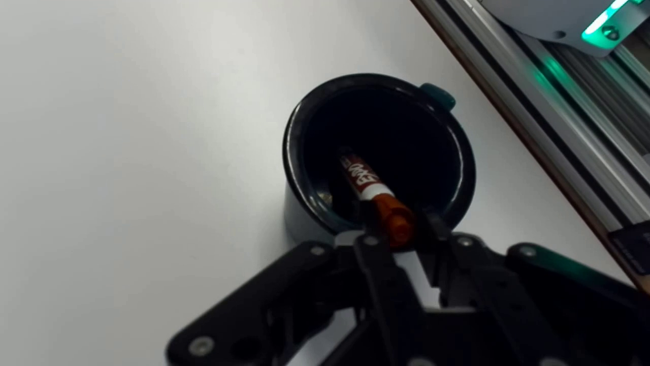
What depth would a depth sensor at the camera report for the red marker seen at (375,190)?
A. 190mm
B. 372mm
A

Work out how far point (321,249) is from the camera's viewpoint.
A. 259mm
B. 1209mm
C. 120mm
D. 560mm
C

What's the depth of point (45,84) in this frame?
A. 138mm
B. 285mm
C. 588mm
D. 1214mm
B

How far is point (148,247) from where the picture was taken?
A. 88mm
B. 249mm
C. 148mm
B

